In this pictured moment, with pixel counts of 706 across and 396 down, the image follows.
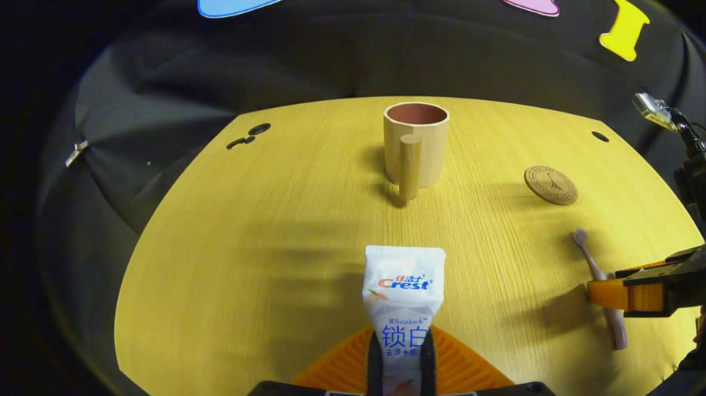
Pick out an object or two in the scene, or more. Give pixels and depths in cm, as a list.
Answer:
- bench [259,247]: 27.8 cm

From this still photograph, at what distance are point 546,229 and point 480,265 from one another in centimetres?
11.4

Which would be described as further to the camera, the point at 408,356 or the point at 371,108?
the point at 371,108

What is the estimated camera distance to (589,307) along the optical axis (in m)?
0.142

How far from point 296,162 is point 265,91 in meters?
0.315

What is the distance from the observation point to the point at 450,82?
18.85 inches

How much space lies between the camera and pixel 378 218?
28.3cm

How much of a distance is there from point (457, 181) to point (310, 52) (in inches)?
17.17

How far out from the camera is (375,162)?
1.194 feet

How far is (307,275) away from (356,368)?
0.162 meters

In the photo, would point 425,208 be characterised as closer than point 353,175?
Yes

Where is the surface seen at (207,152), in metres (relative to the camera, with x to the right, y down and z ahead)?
(-0.342, -0.127, 0.496)

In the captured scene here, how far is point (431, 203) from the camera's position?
0.288 metres

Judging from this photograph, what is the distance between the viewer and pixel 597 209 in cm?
23.2

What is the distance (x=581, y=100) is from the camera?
1.325ft

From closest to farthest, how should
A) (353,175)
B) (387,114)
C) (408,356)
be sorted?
(408,356), (387,114), (353,175)

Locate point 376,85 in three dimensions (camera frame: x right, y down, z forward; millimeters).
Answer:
(40, -297, 516)

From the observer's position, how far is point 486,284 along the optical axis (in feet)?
0.652
